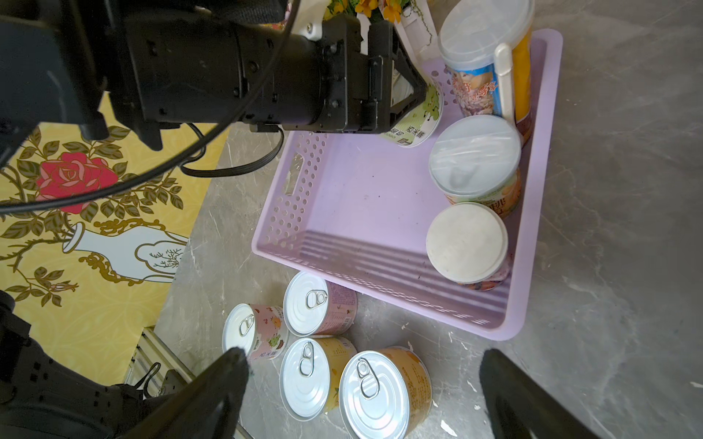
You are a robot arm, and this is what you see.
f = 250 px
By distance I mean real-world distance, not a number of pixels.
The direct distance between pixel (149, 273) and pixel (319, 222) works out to 0.534 m.
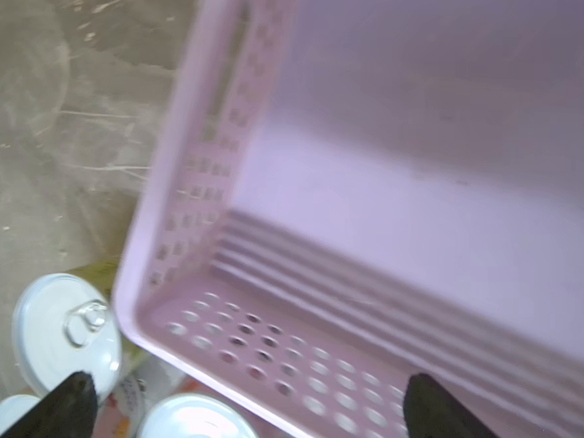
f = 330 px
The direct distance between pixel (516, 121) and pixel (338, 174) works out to 0.099 m.
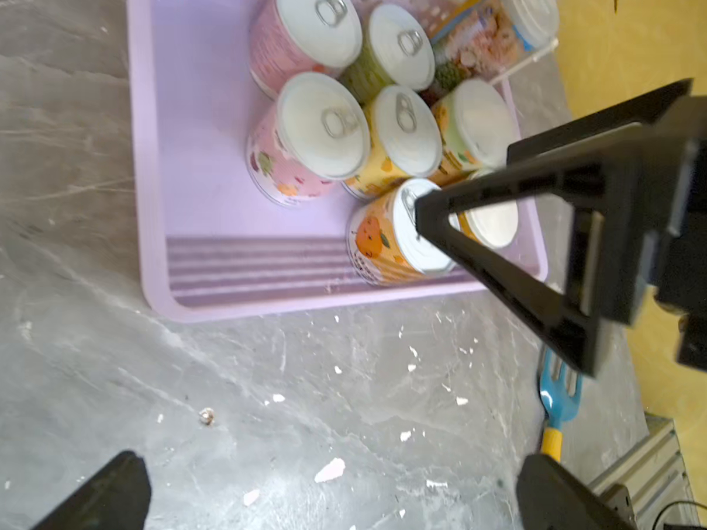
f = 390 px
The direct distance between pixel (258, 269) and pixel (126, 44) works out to 0.175 m.
